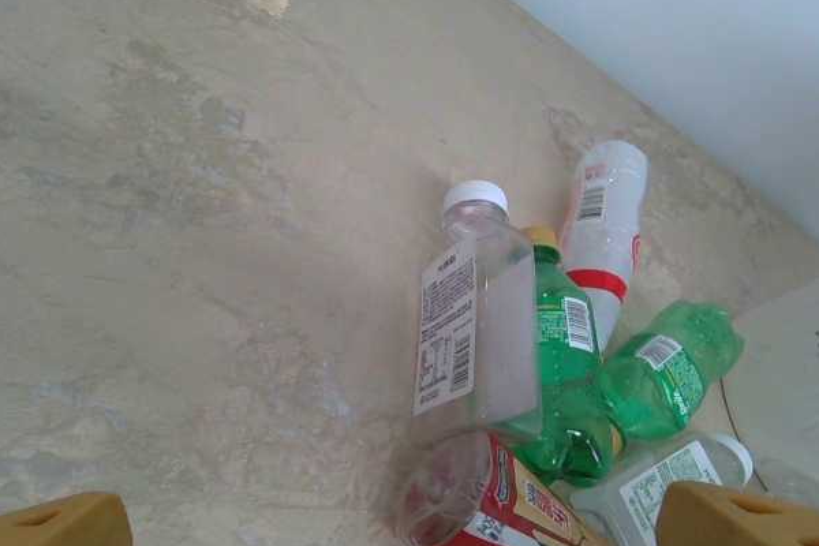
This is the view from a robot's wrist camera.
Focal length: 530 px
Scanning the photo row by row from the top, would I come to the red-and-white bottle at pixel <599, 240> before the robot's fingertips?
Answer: Yes.
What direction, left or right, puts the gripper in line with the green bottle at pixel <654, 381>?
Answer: Right.
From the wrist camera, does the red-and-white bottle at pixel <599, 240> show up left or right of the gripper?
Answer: Right.
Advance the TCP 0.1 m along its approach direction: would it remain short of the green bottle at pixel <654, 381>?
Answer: Yes.
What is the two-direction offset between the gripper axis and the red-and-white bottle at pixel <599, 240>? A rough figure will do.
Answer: Right: 0.15 m / down: 0.04 m.
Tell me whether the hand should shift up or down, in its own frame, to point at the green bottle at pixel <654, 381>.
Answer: Down.
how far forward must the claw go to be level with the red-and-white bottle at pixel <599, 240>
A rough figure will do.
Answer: 0.29 m.
